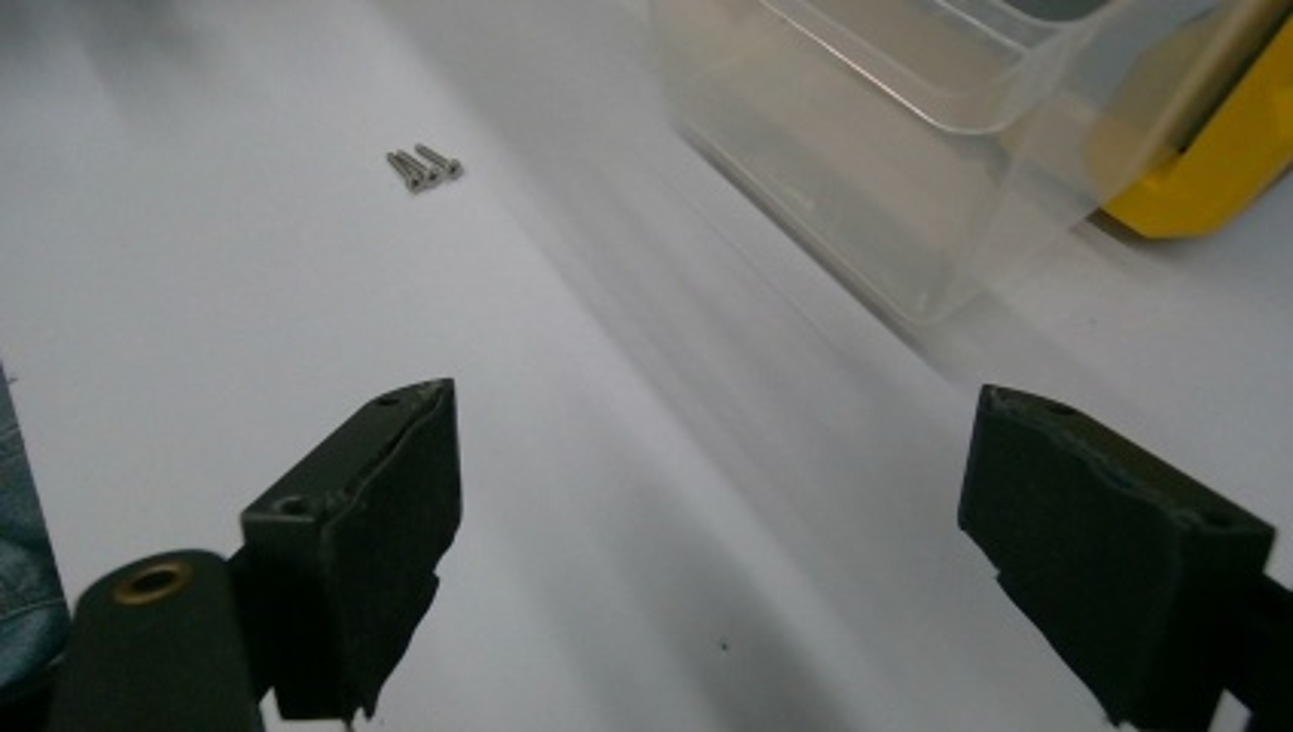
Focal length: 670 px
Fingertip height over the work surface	0.06 m.
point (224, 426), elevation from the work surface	0.00 m.
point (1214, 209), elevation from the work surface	0.02 m.
